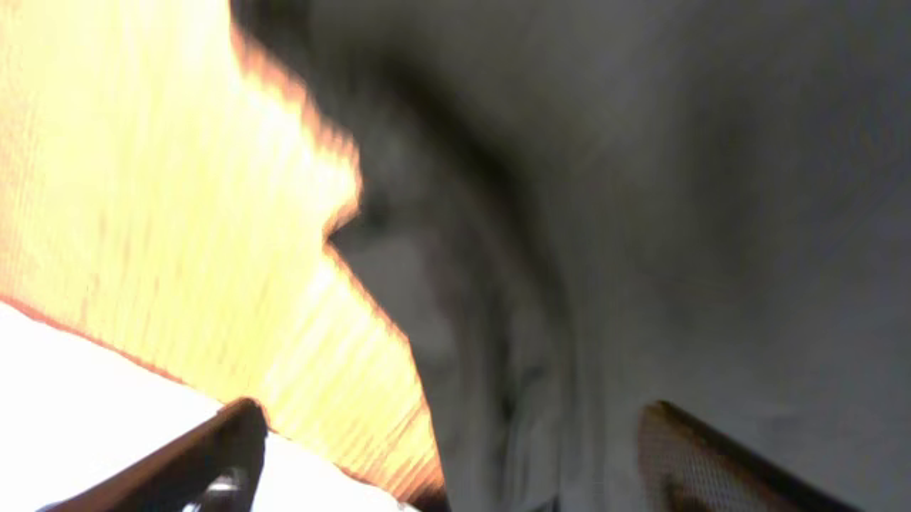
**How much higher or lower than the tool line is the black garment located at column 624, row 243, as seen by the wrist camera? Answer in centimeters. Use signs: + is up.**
0.4

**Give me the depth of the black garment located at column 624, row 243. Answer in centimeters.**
17.0

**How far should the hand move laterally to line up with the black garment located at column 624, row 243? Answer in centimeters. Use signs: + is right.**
6.3

